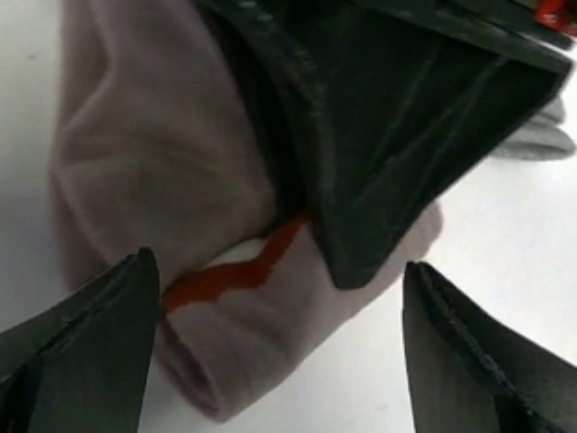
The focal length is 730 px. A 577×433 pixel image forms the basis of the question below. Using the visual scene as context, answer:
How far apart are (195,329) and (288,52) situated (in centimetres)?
8.0

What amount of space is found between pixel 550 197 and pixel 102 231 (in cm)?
19.0

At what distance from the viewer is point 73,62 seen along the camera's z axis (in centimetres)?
17.8

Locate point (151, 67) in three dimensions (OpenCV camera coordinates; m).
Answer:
(-0.033, -0.036, 0.176)

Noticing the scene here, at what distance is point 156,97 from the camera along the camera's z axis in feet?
0.578

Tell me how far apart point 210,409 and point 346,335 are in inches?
2.28

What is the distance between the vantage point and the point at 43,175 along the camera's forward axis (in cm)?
17.3

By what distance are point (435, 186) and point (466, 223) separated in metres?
0.090

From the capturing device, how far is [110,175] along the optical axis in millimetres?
173

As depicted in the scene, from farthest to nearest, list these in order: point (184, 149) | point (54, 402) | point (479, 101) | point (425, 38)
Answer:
1. point (184, 149)
2. point (479, 101)
3. point (425, 38)
4. point (54, 402)

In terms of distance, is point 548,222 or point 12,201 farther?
point 548,222

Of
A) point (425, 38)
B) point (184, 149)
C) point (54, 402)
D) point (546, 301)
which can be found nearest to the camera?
point (54, 402)

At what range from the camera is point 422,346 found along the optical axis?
12.3cm

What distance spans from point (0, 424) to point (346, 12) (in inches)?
3.22

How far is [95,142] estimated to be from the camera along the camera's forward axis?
172 millimetres

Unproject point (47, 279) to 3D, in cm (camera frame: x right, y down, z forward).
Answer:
(-5.7, 1.5, 17.2)

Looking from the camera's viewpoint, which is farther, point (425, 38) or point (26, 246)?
point (26, 246)

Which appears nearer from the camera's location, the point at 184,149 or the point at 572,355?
the point at 184,149

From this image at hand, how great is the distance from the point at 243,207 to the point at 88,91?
48 mm

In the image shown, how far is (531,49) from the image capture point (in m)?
0.143

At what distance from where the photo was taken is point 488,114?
16.3cm

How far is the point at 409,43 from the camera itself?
0.138 metres

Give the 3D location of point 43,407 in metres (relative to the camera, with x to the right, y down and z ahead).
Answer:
(-0.029, 0.023, 0.089)
